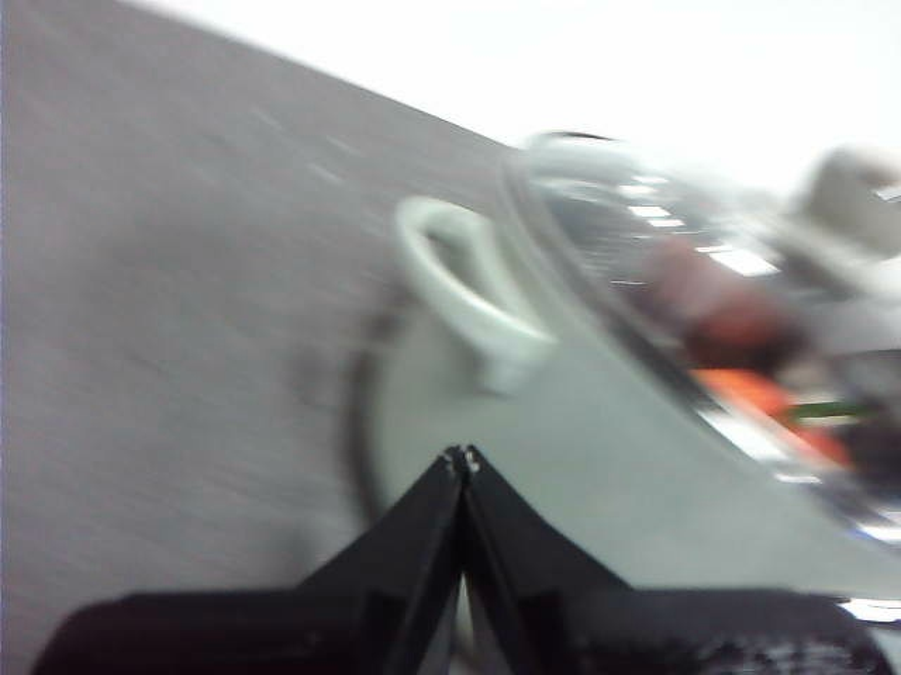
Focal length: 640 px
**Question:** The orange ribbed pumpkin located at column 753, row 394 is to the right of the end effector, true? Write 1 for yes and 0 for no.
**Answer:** 1

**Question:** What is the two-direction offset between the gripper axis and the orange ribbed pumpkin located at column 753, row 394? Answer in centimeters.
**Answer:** Right by 11.8 cm and down by 4.1 cm.

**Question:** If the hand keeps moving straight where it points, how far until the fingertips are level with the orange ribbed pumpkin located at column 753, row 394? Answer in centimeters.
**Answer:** Approx. 12.1 cm.

